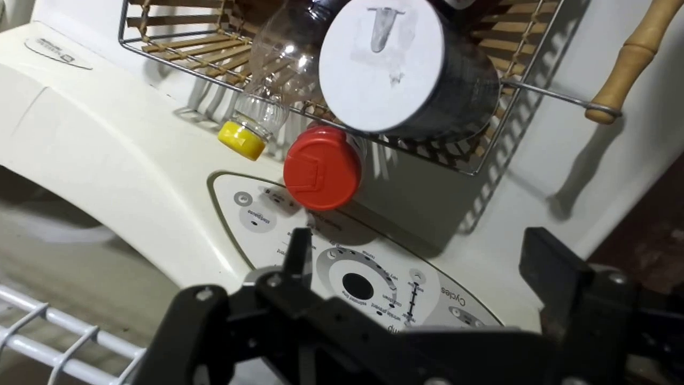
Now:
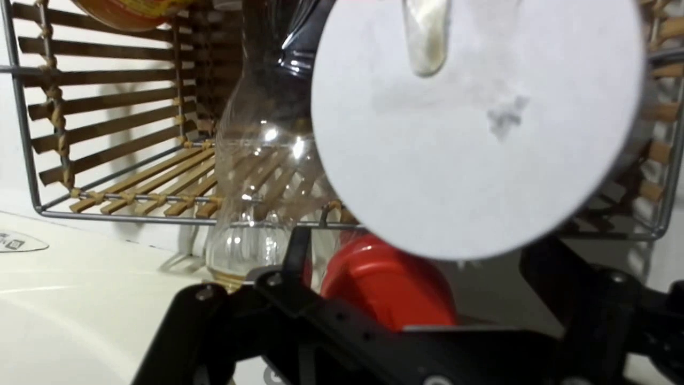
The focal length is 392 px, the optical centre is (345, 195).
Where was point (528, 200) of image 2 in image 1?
[393, 112]
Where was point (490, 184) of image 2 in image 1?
[383, 103]
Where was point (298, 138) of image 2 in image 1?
[303, 56]
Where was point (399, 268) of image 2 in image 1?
[337, 145]
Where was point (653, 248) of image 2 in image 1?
[489, 200]
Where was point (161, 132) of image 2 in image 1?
[206, 16]
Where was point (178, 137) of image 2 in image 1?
[215, 24]
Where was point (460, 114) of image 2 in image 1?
[382, 72]
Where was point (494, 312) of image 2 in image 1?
[385, 212]
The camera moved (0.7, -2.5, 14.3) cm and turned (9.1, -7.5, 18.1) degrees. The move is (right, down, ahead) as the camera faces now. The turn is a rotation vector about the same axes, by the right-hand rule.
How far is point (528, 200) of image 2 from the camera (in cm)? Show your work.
Same point in image 1: (393, 112)
Lens distortion: small
Without the rotation = (393, 112) rotated by (-9.1, 7.5, -18.1) degrees = (425, 155)
Shift in x = 425 − 528 = -103 px
Pixels from centre = 425 − 345 = 80 px
Depth = (focal length × move right − pixels from centre × move ahead) ÷ shift = (392 × 0.7 − 80 × 14.3) ÷ (-103) = (274.4 − 1144) ÷ (-103) = -869.6 ÷ (-103) = 8.4 cm
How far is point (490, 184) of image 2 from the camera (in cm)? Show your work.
Same point in image 1: (383, 103)
Lens distortion: small
Without the rotation = (383, 103) rotated by (-9.1, 7.5, -18.1) degrees = (413, 150)
Shift in x = 413 − 490 = -77 px
Pixels from centre = 413 − 345 = 68 px
Depth = (focal length × move right − pixels from centre × move ahead) ÷ shift = (392 × 0.7 − 68 × 14.3) ÷ (-77) = (274.4 − 972.4) ÷ (-77) = -698 ÷ (-77) = 9.1 cm
